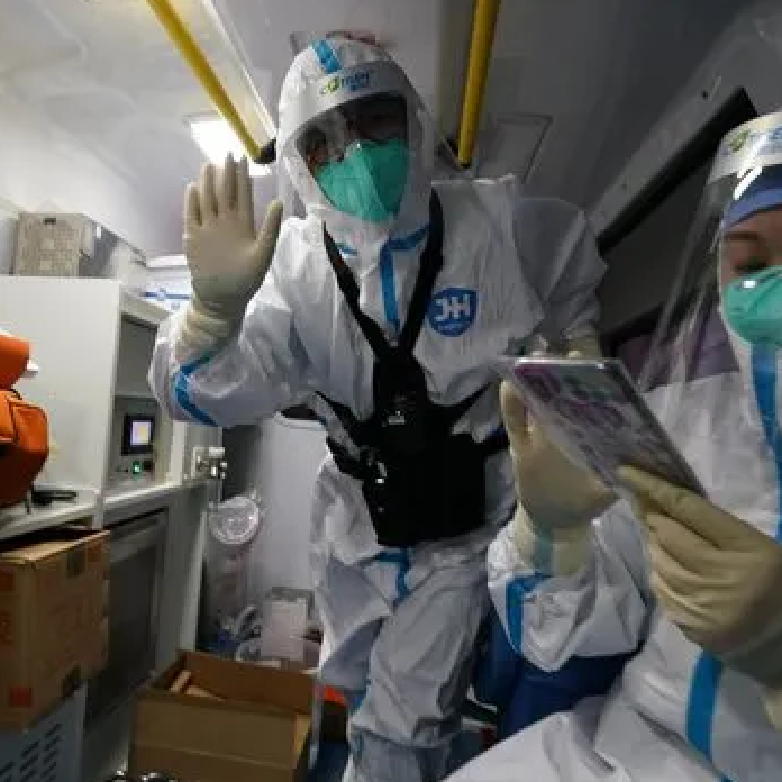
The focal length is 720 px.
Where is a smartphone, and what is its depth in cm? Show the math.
Pixel: (598, 416)
Opposite edges: (508, 358), (704, 490)
Size in pixels = √((704 - 508)² + (490 - 358)²) = 236 px
Physical size ≈ 14.5 cm
Depth = focal length · physical size / size in pixels = 720 · 14.5 / 236 = 44.2 cm
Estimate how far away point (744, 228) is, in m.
0.536
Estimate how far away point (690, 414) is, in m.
0.658
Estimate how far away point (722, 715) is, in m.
0.521
